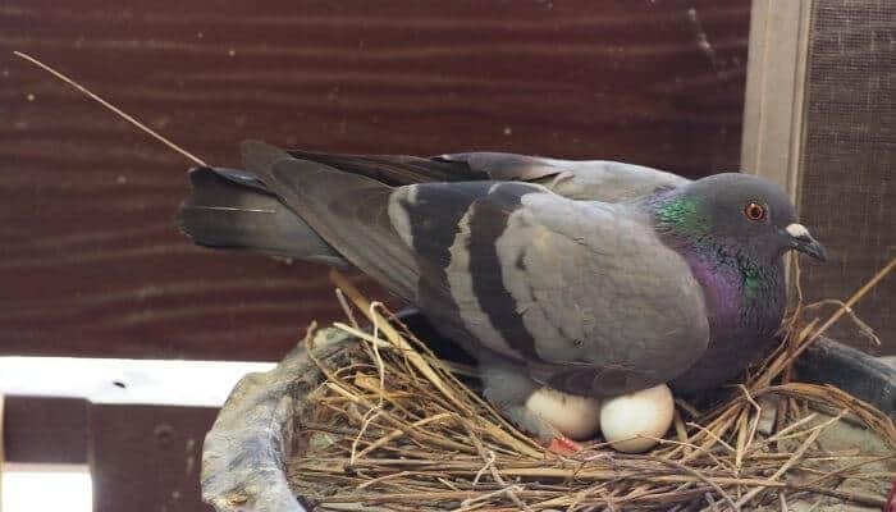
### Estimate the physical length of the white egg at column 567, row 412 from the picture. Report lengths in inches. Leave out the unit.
1.5

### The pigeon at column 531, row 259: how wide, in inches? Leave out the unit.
4.9

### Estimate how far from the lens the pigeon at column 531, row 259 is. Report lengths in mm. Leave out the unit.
659

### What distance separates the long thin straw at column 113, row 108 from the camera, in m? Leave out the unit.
0.703

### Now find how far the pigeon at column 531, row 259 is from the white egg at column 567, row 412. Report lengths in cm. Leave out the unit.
8.2

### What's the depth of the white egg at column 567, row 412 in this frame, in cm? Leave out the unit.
68.5

